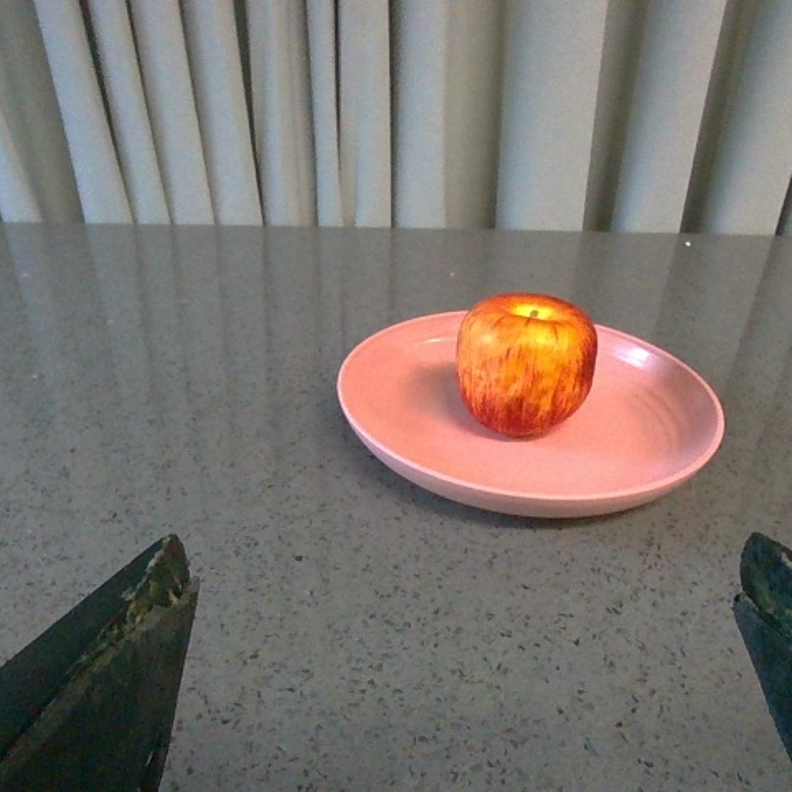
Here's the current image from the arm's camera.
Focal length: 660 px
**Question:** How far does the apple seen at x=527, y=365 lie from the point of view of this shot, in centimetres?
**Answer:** approximately 30.1 centimetres

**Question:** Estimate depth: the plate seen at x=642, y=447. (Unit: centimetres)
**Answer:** approximately 33.0 centimetres

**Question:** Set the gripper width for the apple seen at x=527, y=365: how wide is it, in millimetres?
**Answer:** approximately 66 millimetres

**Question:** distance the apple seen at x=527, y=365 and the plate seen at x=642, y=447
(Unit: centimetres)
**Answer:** approximately 8.1 centimetres

